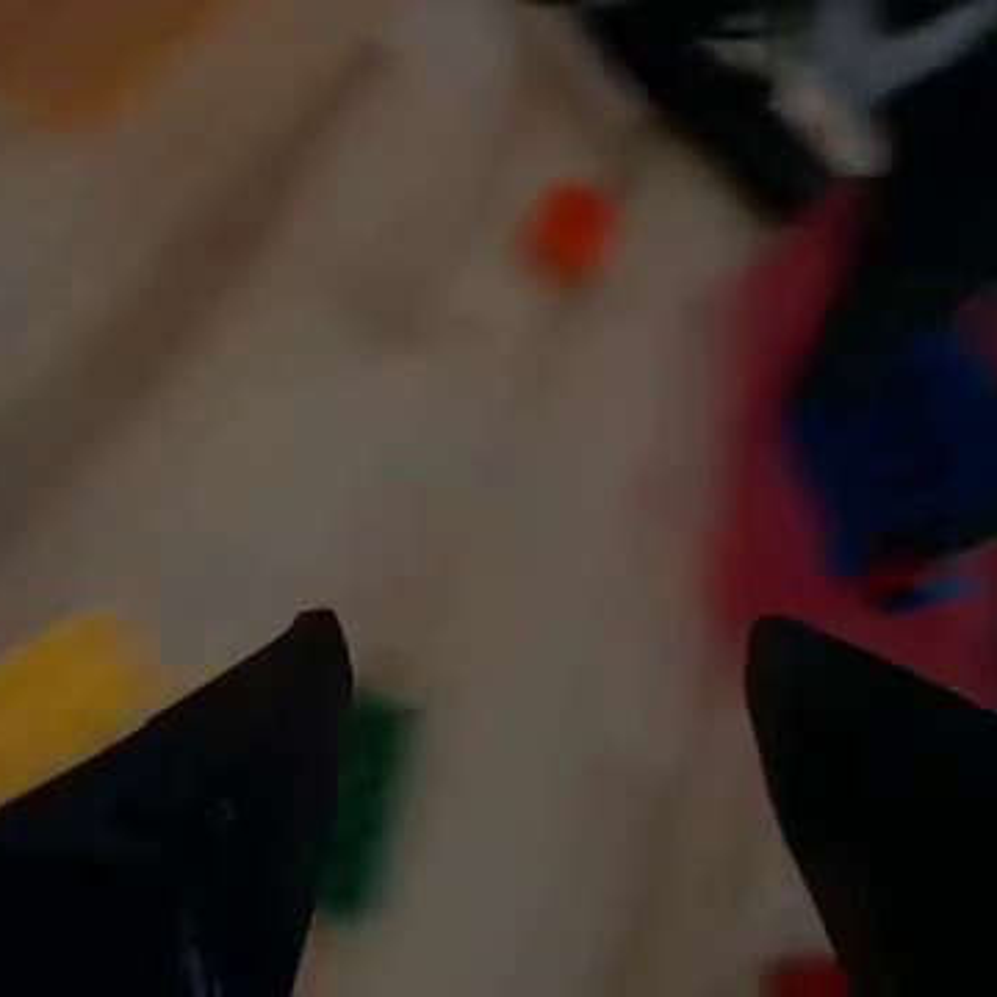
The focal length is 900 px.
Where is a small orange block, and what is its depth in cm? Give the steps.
Position in the image: (571, 222)
Edges: (531, 211), (606, 249)
Apparent span = sqrt((606 - 531)^2 + (249 - 211)^2) = 84 px
True span ≈ 3.9 cm
Distance = focal length * true span / apparent span = 900 * 3.9 / 84 = 41.8 cm
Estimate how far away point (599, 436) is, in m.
0.408
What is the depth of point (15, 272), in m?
0.291
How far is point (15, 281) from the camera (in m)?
0.290
